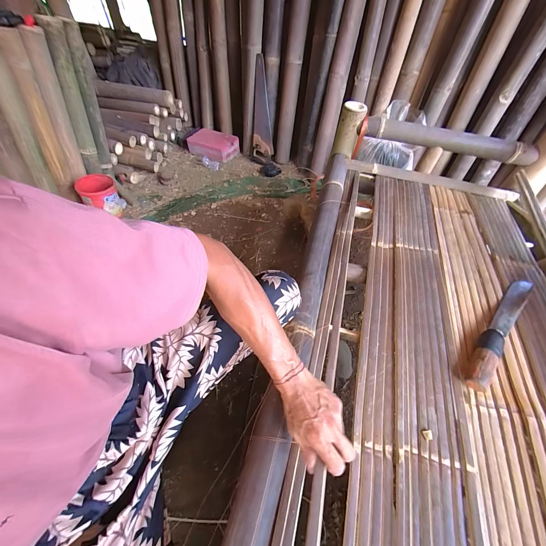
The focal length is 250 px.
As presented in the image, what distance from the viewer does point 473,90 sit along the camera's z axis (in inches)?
42.61

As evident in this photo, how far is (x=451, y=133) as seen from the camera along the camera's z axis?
837mm

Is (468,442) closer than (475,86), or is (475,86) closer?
(468,442)

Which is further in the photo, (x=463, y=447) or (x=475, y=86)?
(x=475, y=86)

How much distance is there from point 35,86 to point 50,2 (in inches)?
49.90

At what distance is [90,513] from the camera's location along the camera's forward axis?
36.3 centimetres

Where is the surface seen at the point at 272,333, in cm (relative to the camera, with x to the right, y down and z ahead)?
(0.0, 8.9, 37.5)

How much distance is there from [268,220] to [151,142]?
0.780m

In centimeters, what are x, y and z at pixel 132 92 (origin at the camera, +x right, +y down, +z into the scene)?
(-76.1, -97.7, 138.2)

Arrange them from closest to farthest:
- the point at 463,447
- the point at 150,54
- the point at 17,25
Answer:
the point at 463,447 → the point at 17,25 → the point at 150,54

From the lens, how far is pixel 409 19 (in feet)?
3.569

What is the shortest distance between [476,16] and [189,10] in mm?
1286

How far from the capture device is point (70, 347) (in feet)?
0.635

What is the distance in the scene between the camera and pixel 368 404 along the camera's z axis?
0.442 m

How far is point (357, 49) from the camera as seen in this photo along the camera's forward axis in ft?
3.876

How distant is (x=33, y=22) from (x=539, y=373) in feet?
5.205

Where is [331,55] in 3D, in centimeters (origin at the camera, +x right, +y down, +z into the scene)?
(26.5, -99.0, 116.0)

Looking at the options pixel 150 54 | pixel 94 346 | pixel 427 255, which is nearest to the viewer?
pixel 94 346

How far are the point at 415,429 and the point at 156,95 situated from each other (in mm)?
1760

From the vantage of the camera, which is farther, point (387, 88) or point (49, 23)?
point (387, 88)

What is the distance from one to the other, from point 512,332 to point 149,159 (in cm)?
155.8

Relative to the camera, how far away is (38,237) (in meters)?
0.161

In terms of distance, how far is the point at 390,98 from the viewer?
1256mm
